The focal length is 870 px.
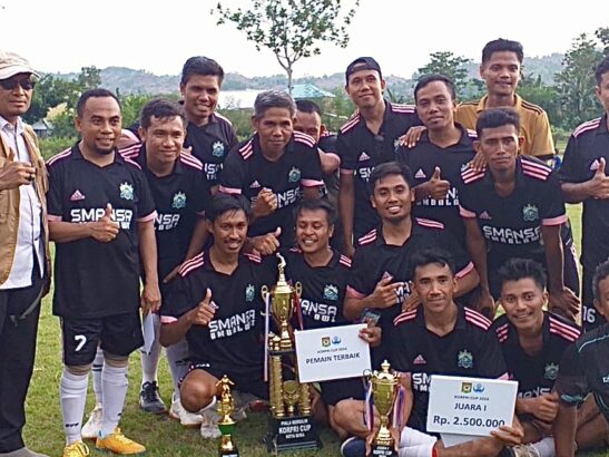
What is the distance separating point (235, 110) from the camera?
38861mm

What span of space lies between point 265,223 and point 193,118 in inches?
33.1

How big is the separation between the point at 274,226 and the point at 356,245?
581mm

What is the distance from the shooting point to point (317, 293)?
5288 mm

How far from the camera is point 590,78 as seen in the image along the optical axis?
44432 mm

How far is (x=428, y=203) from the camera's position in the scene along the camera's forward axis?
5.34m

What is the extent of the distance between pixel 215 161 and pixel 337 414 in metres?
1.85

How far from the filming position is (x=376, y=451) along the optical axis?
178 inches

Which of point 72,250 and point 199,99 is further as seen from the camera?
point 199,99

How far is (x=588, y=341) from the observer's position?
421 cm

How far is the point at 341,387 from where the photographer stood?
5037 millimetres

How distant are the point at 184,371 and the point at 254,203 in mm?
1202

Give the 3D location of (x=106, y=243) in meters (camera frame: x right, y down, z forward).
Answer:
(-1.08, 0.08, 4.74)

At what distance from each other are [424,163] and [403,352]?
1204 millimetres

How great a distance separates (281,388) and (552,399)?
1507 mm

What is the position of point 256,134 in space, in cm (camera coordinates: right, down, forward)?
(-30, -59, 551)

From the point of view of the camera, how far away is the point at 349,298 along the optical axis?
513cm

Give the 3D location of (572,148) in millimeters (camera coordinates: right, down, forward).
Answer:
(1545, -458, 5015)

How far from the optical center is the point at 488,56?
5.61 m

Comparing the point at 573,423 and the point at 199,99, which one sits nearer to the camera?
the point at 573,423
